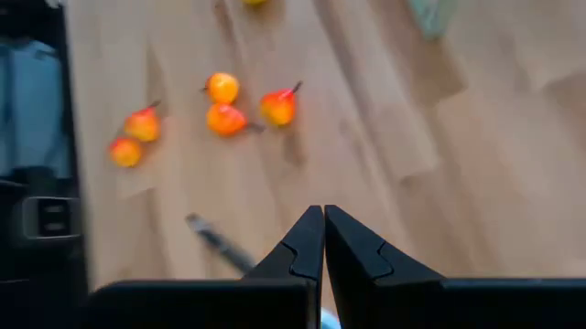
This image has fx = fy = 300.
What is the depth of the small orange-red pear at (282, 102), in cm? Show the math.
Actual span: about 2.8 cm
Endpoints: (278, 91), (290, 121)
Apparent span = sqrt((290 - 278)^2 + (121 - 91)^2) = 32 px
Depth = focal length * actual span / apparent span = 300 * 2.8 / 32 = 26.2 cm
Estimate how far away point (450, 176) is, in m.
0.227
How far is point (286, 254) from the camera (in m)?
0.067
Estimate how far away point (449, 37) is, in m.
0.246
